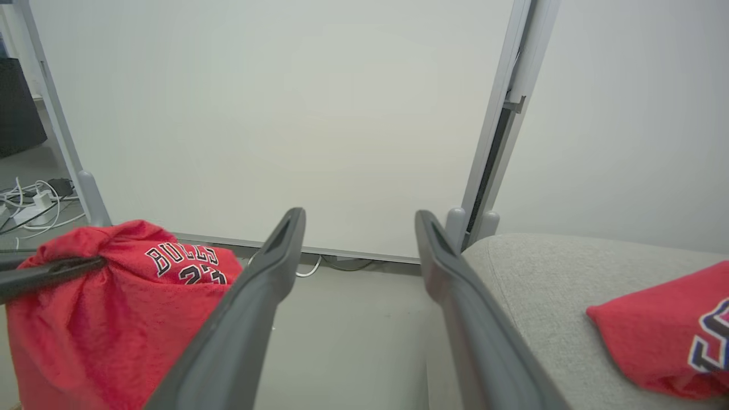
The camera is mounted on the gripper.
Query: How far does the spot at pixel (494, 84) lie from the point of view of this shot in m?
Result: 0.533
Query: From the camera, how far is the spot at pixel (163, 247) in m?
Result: 0.216
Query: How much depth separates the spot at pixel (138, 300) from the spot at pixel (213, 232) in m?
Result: 0.567
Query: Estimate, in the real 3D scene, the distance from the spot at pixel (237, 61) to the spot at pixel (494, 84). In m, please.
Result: 0.509
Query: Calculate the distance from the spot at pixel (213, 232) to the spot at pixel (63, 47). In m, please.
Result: 0.519
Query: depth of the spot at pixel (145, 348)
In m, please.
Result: 0.202
